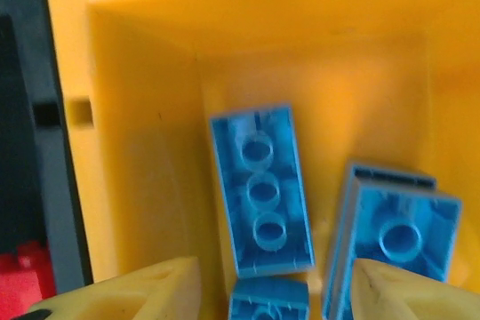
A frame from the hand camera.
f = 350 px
In the image, the sideways direction away from the blue brick at x=399, y=225 for the gripper is left.
Left/right direction to push the blue brick at x=399, y=225 to the blue lego at x=254, y=140: left.
In image terms, the vertical direction the blue lego at x=254, y=140 must move to reach the blue brick at x=399, y=225 is down.
